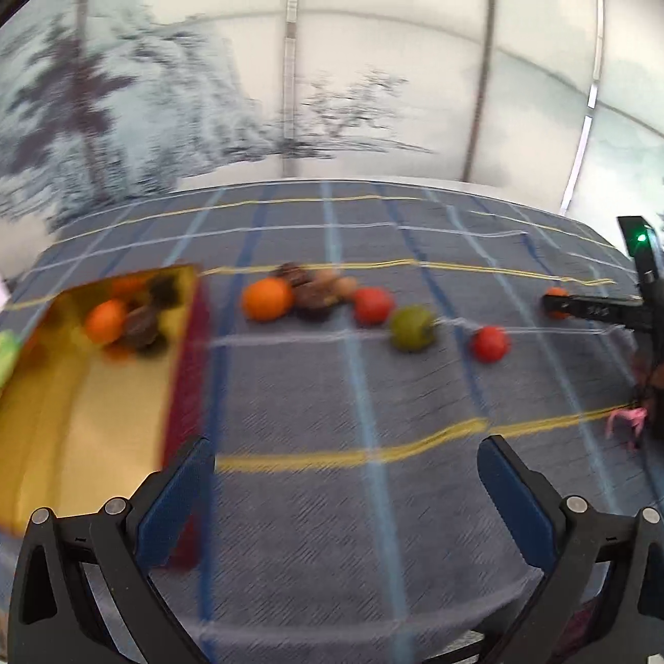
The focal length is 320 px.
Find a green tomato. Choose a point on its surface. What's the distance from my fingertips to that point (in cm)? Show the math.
Where the fingertips would meet: pixel (345, 429), depth ≈ 13.1 cm
Green tomato: pixel (412, 324), depth ≈ 23.8 cm
Forward = object depth − fingertip depth = 23.8 − 13.1 = 10.7 cm
Right of the fingertips ≈ 5.1 cm
Down from the fingertips ≈ -5.2 cm
Total distance = √(forward² + right² + down²) = √(10.7² + 5.1² + (-5.2)²) = 12.9 cm
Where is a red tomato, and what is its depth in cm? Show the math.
Position in the image: (372, 303)
Edge pixels: (354, 306), (394, 306)
Span in pixels = 394 − 354 = 40 px
Physical span ≈ 3.4 cm
Distance = focal length × physical span ÷ span in pixels = 320 × 3.4 ÷ 40 = 27.2 cm
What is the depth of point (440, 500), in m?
0.17
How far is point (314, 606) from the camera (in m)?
0.12
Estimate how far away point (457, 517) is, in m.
0.16
